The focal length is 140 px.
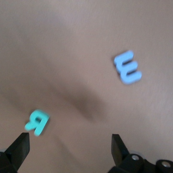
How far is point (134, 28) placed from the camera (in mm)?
174

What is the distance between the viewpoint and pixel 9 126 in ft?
0.69

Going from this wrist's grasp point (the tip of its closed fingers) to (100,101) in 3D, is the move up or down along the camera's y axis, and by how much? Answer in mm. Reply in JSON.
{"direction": "up", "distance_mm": 44}

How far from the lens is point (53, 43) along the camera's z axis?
0.18 meters

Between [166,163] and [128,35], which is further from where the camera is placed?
[128,35]

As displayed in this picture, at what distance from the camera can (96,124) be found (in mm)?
198

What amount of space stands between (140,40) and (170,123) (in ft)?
0.38

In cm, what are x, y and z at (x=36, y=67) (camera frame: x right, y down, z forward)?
(-7.0, -2.7, 19.1)

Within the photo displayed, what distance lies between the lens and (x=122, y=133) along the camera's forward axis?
197 millimetres

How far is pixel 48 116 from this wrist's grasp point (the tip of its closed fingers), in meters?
0.06

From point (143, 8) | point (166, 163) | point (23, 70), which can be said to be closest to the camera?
point (166, 163)

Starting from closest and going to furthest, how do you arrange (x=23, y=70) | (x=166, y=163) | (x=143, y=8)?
(x=166, y=163)
(x=143, y=8)
(x=23, y=70)

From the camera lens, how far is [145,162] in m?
0.10

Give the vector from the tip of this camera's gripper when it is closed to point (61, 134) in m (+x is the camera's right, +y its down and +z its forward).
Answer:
(-0.019, 0.007, 0.042)

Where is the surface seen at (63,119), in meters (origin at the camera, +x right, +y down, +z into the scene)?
(-0.033, 0.047, 0.200)

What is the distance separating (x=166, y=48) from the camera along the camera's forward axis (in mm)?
175

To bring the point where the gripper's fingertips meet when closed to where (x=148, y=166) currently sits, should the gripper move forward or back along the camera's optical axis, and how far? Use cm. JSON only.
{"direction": "back", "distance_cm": 6.0}

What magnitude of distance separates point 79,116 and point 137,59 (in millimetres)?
108

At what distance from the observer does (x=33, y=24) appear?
18.2 cm

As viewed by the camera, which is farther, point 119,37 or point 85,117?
point 85,117

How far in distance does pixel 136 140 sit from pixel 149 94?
0.220 ft

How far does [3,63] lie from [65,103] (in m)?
0.11

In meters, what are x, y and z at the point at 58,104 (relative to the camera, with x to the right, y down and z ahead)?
(-0.039, 0.025, 0.197)

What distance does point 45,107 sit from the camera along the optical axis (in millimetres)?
200

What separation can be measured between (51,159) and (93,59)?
16.5cm

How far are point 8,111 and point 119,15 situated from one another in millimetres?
205

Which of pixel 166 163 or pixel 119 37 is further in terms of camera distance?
pixel 119 37
